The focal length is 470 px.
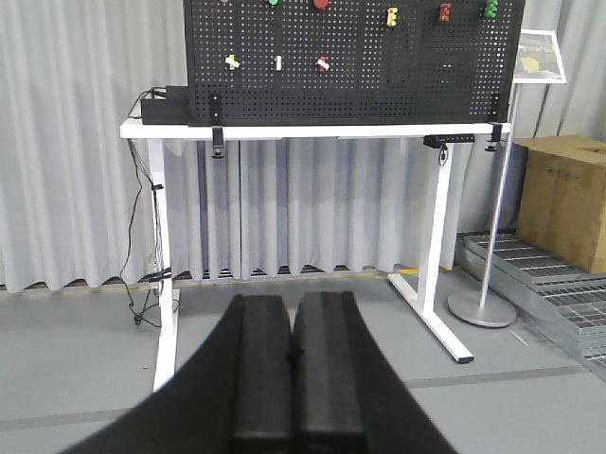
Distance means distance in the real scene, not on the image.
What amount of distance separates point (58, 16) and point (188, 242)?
40.55 inches

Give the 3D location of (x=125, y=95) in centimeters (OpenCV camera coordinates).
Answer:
(-68.3, -45.7, 192.6)

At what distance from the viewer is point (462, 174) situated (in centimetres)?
227.5

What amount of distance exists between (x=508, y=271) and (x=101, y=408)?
1670 millimetres

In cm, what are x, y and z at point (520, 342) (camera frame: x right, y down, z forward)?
(88.3, 53.0, 180.2)

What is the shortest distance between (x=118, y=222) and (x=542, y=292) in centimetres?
179.5

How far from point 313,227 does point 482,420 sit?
1.10 m

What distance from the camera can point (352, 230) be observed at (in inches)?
88.46

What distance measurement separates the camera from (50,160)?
1921 millimetres

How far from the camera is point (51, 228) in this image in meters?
1.99

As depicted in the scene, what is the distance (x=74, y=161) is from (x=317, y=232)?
1.11 metres

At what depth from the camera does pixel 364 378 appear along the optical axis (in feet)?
0.27

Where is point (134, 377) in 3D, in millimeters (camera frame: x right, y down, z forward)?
(-516, 569, 1543)

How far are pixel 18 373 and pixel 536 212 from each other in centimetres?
220.8

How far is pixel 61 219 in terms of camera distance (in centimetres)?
201.3

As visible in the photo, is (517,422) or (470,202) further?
(470,202)

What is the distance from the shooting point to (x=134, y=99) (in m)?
1.94

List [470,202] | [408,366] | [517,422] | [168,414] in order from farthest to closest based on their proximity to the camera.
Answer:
[470,202] > [408,366] > [517,422] > [168,414]

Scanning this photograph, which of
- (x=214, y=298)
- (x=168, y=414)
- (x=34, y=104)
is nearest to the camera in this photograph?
(x=168, y=414)

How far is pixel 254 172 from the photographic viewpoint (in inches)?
81.21

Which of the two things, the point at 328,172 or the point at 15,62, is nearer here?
the point at 15,62

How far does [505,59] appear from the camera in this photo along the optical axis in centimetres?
141.8

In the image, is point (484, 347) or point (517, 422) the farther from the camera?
point (484, 347)
